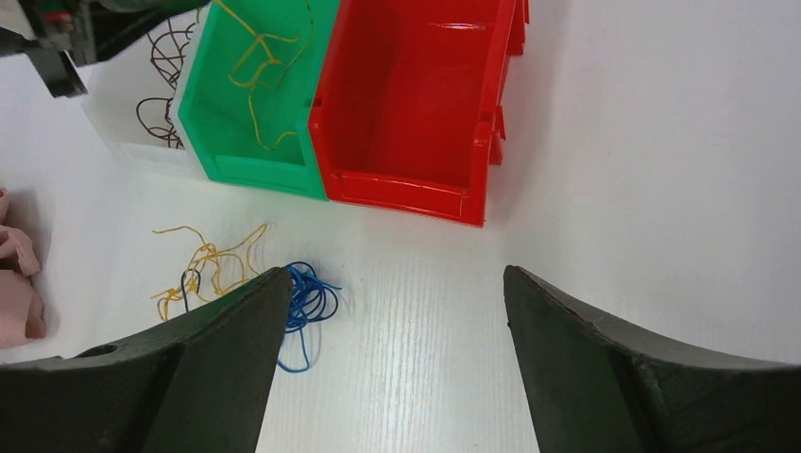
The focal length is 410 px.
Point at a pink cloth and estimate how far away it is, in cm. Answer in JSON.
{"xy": [21, 301], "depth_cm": 42.2}
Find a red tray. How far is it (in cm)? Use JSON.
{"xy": [407, 117], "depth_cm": 33.4}
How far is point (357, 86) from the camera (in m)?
0.30
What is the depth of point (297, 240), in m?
0.35
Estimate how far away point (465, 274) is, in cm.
29.8
